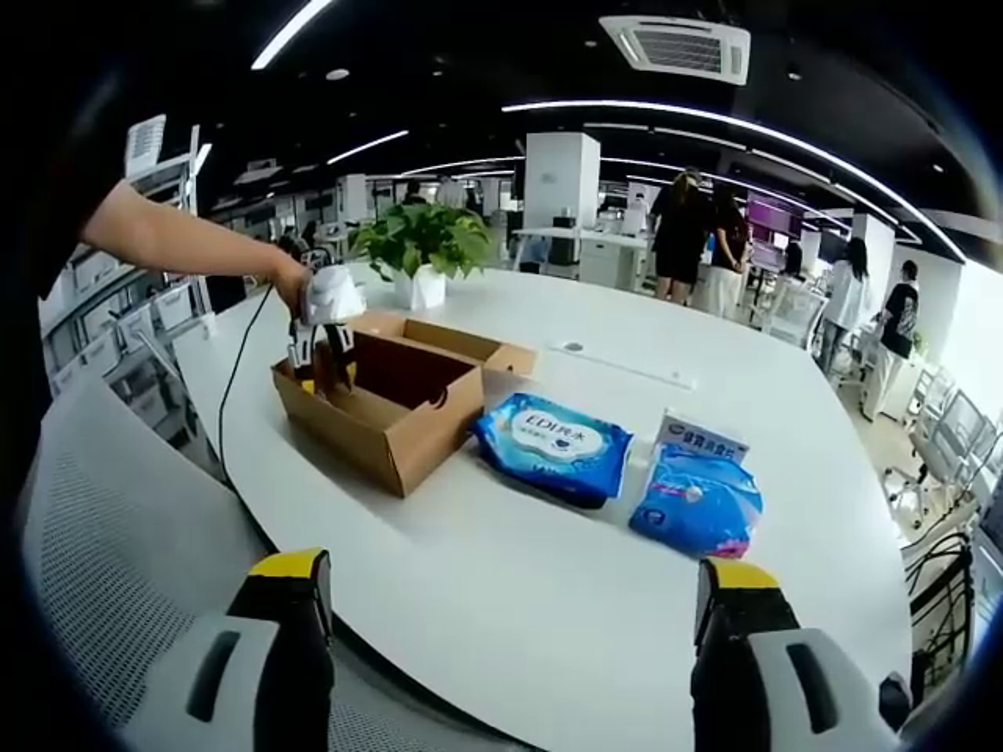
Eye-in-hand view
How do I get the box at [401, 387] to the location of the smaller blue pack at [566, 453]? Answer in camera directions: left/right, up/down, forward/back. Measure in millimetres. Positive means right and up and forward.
224, -77, -135
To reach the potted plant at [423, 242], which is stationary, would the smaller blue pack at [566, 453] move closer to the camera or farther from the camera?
farther
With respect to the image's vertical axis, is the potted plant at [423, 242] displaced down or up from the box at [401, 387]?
up
